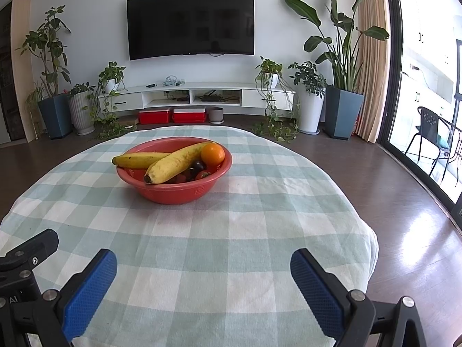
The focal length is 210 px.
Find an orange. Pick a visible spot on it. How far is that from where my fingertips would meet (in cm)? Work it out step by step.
Where the fingertips would meet: at (204, 247), depth ≈ 12.9 cm
Orange: at (212, 155), depth ≈ 33.0 cm
Ahead = object depth - fingertip depth = 33.0 - 12.9 = 20.1 cm
Right of the fingertips ≈ 1.4 cm
Down from the fingertips ≈ -9.1 cm
Total distance = √(ahead² + right² + down²) = √(20.1² + 1.4² + (-9.1)²) = 22.1 cm
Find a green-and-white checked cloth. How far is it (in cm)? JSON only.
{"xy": [203, 312], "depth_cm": 18.6}
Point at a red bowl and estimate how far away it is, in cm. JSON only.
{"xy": [164, 194], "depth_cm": 29.5}
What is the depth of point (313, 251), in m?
0.241
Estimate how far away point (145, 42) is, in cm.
177.9
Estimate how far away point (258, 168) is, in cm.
41.9
